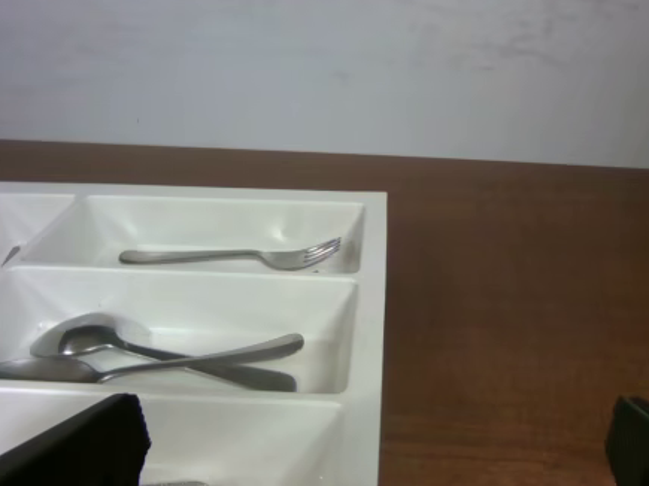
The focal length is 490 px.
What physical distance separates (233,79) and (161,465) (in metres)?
0.46

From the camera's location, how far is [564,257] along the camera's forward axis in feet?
1.38

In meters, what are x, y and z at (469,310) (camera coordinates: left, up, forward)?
(-0.113, -0.053, 0.366)

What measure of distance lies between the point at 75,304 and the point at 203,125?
338 millimetres

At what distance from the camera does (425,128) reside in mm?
592

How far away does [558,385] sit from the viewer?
302 mm

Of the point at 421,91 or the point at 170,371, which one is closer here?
the point at 170,371

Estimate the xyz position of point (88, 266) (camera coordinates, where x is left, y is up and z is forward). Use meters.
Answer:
(0.162, -0.016, 0.352)

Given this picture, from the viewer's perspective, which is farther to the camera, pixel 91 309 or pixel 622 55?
pixel 622 55

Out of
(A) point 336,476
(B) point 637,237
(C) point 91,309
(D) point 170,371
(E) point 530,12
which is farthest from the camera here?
(E) point 530,12

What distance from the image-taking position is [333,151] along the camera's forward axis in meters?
0.63

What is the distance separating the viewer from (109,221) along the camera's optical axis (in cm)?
44.4

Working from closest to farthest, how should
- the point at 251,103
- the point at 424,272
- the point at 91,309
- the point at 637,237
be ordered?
the point at 91,309
the point at 424,272
the point at 637,237
the point at 251,103

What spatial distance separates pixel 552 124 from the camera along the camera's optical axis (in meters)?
0.56

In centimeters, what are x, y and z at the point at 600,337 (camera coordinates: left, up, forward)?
(-20.3, -7.0, 33.6)

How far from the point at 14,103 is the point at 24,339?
1.447ft

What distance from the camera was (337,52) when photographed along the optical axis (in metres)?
0.56

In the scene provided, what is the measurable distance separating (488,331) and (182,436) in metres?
0.22

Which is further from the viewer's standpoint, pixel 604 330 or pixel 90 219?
pixel 90 219

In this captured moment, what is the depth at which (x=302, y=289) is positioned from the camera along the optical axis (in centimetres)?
33.2

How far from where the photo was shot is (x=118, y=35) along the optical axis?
59.3cm

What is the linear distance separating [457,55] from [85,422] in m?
0.55

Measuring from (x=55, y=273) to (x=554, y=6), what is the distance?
53.2cm
